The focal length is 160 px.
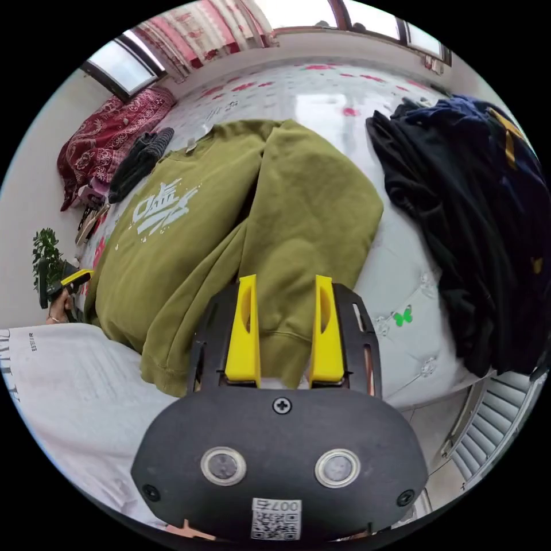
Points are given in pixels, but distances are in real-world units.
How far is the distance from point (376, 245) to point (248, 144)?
421 millimetres

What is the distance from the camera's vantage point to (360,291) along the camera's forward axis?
23.8 centimetres

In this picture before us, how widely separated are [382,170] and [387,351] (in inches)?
14.89

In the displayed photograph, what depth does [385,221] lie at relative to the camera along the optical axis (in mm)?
248

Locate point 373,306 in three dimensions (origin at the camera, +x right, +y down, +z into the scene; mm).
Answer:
(161, 43, 229)

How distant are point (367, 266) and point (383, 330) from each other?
10.9cm

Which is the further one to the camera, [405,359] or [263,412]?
[405,359]

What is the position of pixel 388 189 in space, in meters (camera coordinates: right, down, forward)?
(0.233, -0.184, 0.246)

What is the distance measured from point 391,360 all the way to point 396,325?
0.189 ft

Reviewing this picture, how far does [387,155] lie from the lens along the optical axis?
0.812 ft

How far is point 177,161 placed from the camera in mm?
441

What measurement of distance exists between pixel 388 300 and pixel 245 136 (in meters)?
0.559

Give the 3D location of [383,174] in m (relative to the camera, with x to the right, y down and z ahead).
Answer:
(0.246, -0.236, 0.265)

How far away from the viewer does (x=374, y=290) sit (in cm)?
23.3

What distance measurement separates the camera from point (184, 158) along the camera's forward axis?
43.5cm

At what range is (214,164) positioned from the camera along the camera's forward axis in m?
0.372

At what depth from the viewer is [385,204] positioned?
25.3cm

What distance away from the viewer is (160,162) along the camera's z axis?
1.510 ft

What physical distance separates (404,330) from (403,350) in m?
0.035

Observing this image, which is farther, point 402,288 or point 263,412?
point 402,288
